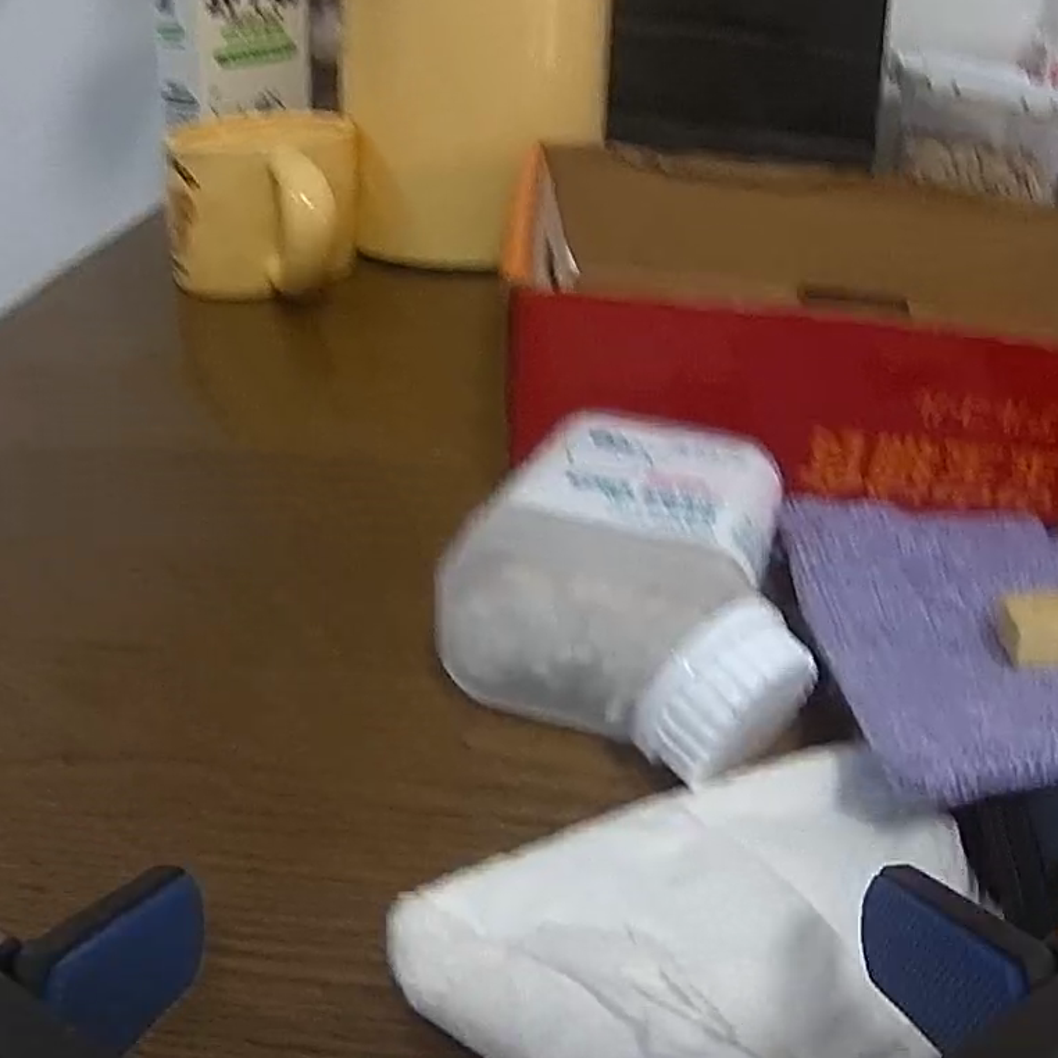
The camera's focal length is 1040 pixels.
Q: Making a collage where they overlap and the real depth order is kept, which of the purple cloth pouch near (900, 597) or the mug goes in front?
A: the purple cloth pouch
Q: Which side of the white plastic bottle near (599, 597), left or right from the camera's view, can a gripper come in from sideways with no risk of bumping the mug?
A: right
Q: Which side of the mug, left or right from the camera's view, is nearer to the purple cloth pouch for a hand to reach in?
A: right
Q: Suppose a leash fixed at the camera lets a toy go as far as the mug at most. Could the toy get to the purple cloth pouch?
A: yes
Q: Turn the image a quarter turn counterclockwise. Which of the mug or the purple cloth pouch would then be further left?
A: the mug
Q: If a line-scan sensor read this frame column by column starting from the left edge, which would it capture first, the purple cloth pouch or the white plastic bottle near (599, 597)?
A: the white plastic bottle
